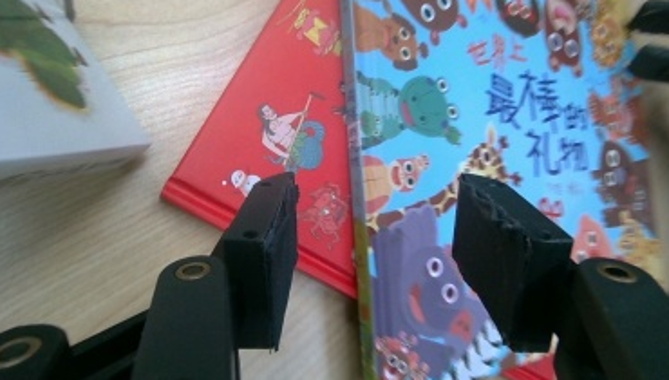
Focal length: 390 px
Am I right that the blue book at pixel 507,136 is closer to the camera than the red book at pixel 266,118, or not? Return a boolean. False
Compute the depth of the point at 109,8 in camera coordinates. About 5.9 in.
At what distance from the camera does the point at 367,17 appear? About 7.2 in.
Depth reading at the point at 452,176? About 7.8 in.
The red book at pixel 266,118 from the blue book at pixel 507,136, distance? About 5.5 in.
If I'm looking through this camera, how far away is the point at 662,4? About 11.4 in.
How far off is the point at 369,323 from whoever took this picture? About 6.5 in.
If you stretched a string from the point at 480,346 straight to the point at 662,4, how long would it be? About 11.5 in.
